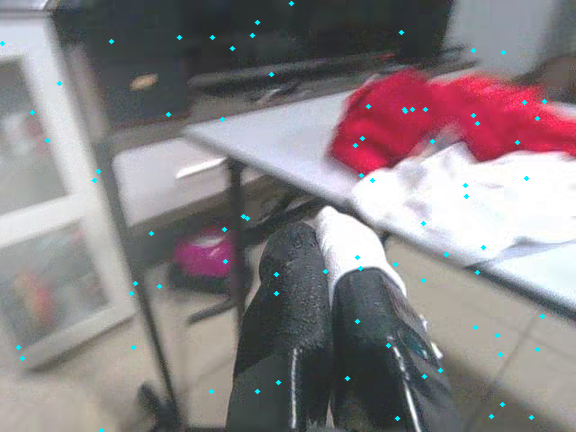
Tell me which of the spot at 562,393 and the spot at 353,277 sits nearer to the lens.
The spot at 353,277
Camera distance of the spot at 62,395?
Approximately 88.8 cm
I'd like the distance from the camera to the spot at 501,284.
Approximately 28.6 cm
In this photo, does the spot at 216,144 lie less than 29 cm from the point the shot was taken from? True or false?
False
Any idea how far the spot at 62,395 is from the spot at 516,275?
Approximately 103.0 cm
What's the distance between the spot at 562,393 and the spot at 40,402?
Approximately 125.8 cm
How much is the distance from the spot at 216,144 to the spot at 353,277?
Approximately 51.3 cm
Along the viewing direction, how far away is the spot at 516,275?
Approximately 27.8 cm
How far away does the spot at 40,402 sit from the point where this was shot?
Approximately 87.5 cm
